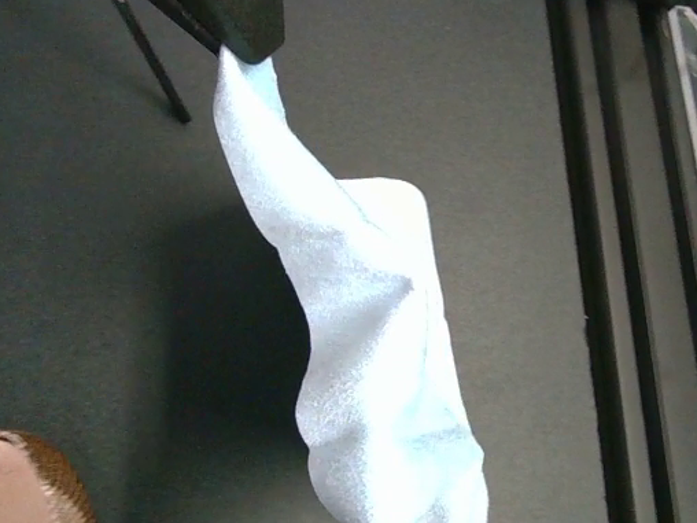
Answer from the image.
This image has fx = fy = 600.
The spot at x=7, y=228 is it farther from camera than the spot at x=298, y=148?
Yes
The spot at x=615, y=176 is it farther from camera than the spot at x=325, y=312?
Yes
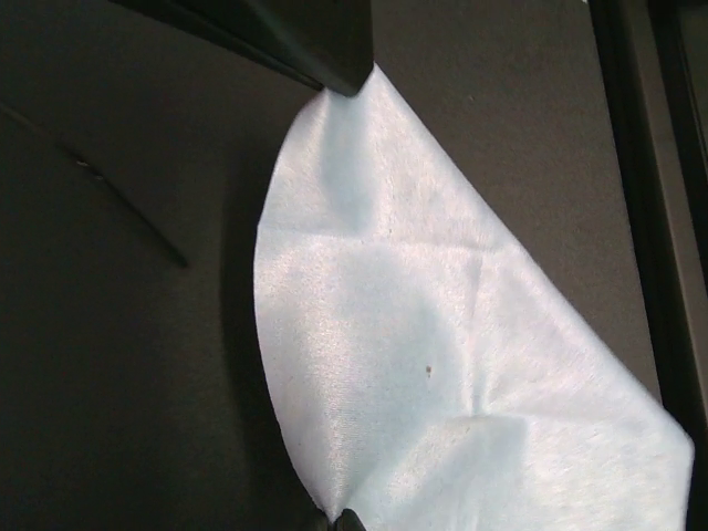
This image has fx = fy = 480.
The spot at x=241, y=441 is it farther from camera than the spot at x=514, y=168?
No
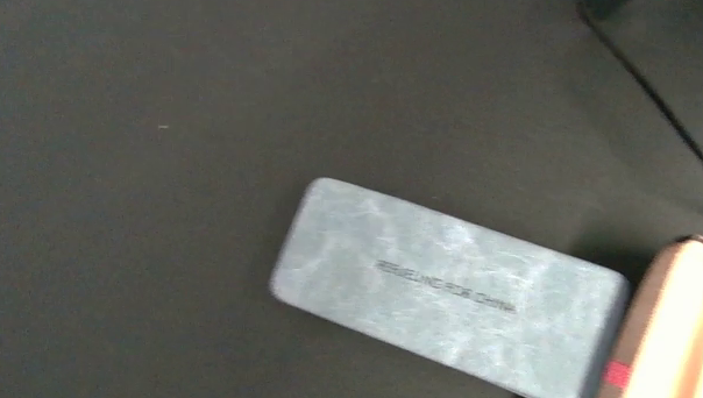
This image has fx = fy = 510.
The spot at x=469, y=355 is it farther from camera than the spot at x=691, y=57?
No
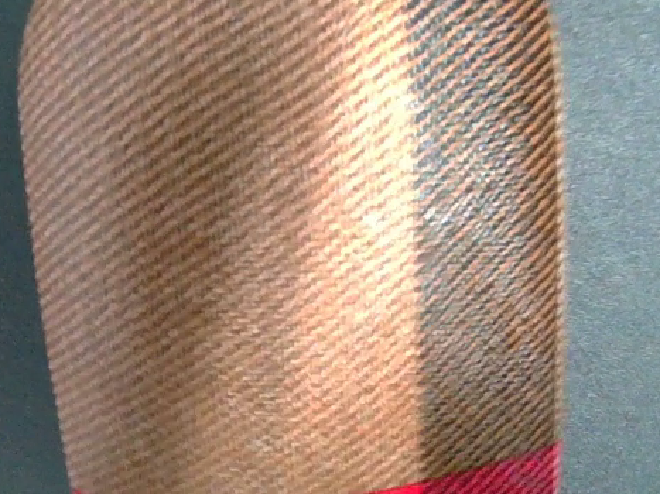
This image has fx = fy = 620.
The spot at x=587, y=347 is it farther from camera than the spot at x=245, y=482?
Yes
